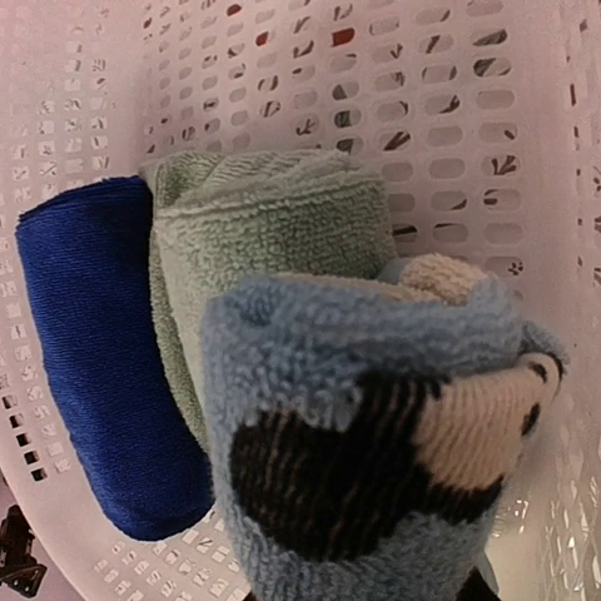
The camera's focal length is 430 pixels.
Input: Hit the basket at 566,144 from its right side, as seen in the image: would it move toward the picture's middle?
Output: yes
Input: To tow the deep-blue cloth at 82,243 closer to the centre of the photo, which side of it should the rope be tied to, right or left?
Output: right
